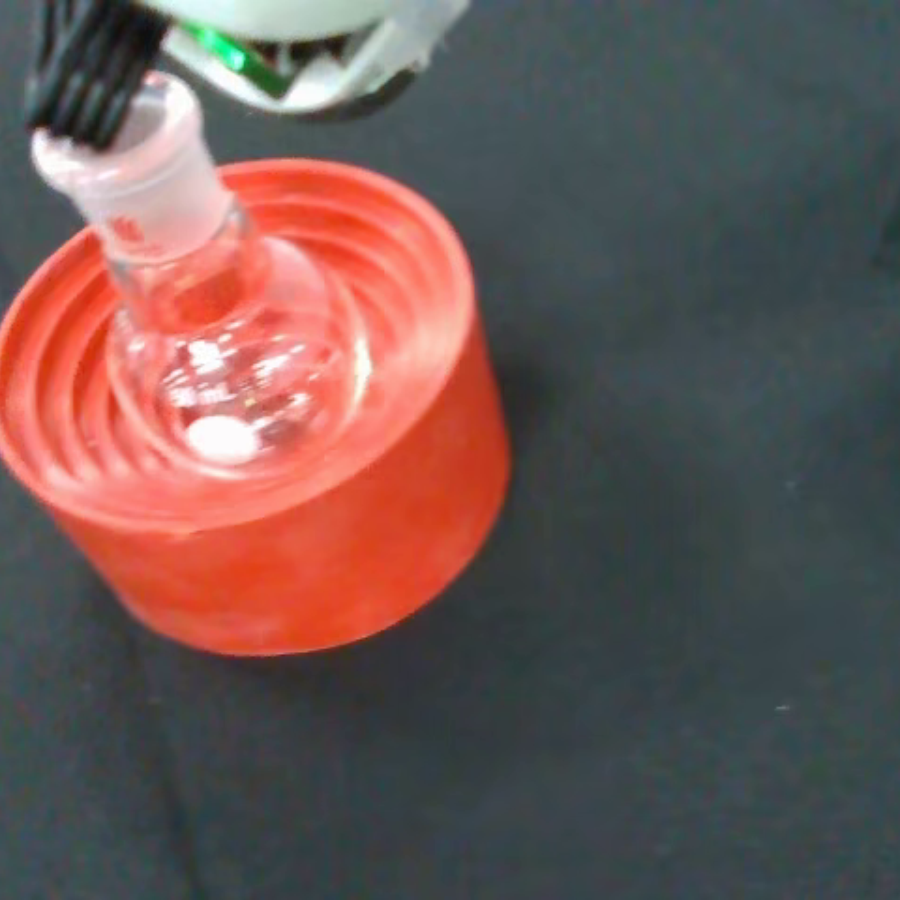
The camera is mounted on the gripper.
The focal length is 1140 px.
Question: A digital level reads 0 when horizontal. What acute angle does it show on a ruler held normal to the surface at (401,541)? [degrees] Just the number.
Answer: 1

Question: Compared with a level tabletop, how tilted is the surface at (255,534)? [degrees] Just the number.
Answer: 89

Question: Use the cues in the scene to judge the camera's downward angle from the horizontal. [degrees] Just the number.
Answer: 51

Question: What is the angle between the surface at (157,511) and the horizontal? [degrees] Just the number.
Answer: 38

